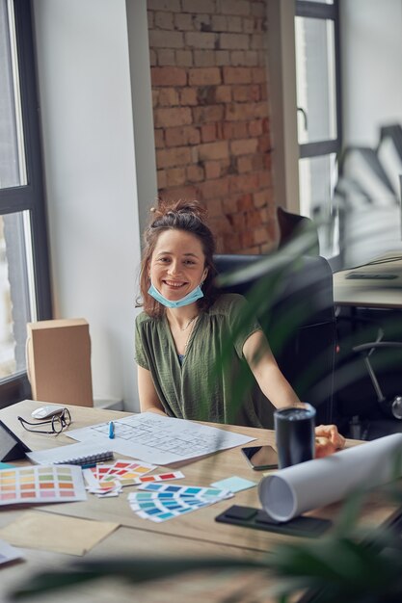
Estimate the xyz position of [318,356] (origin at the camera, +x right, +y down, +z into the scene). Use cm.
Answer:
(34, 16, 262)

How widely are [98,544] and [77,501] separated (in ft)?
0.75

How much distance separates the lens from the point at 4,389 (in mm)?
3666

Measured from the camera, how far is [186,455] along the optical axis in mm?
2037

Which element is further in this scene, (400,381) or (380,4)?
(380,4)

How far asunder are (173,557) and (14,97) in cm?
355

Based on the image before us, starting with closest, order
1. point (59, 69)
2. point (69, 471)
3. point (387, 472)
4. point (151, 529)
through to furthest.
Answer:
1. point (387, 472)
2. point (151, 529)
3. point (69, 471)
4. point (59, 69)

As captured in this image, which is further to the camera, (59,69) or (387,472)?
(59,69)

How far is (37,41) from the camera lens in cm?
377

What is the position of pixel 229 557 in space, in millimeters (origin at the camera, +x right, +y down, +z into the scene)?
(14, 121, 427)

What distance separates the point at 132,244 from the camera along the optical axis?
3676mm

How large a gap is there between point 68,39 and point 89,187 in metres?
0.60

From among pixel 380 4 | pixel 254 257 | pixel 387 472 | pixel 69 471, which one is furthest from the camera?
pixel 380 4

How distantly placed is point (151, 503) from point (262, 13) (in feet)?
11.5

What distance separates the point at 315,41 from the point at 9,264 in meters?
3.16

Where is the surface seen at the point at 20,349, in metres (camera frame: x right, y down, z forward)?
(-0.75, 0.20, 3.79)

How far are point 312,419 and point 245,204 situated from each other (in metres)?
2.87

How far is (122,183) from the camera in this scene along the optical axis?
3.66 metres

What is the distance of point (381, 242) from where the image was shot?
1.94 ft

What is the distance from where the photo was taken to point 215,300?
8.75ft

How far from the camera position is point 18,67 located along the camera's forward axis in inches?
147

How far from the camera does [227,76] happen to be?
4355mm
